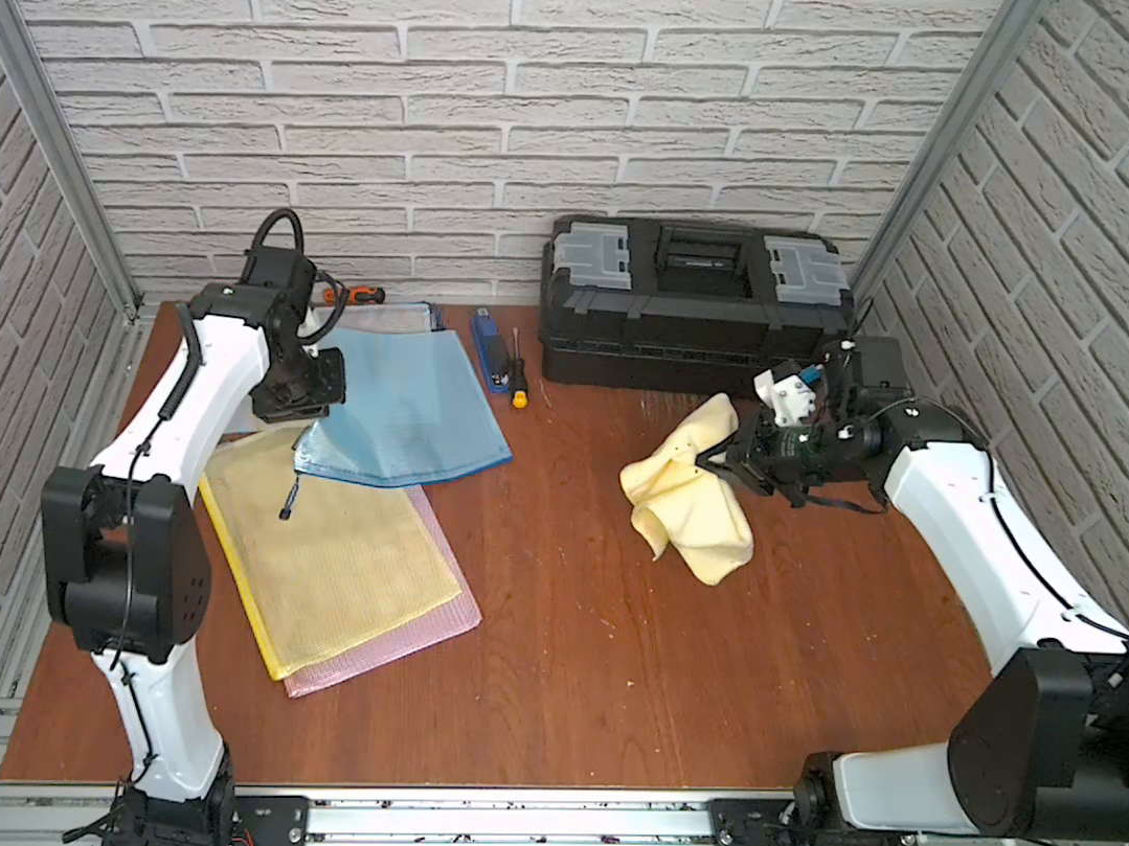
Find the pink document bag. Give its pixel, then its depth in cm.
(459, 617), 89.5 cm
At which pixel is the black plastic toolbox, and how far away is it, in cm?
(640, 302), 99.6 cm
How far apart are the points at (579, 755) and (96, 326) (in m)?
0.924
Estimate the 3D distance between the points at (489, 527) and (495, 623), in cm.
12.8
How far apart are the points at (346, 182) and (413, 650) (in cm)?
65.3
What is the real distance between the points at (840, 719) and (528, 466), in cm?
45.9
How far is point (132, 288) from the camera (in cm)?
123.8
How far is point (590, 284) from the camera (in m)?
1.009
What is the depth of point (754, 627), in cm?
90.2
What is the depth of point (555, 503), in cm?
100.4
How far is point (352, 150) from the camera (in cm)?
106.0
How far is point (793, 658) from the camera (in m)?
0.876
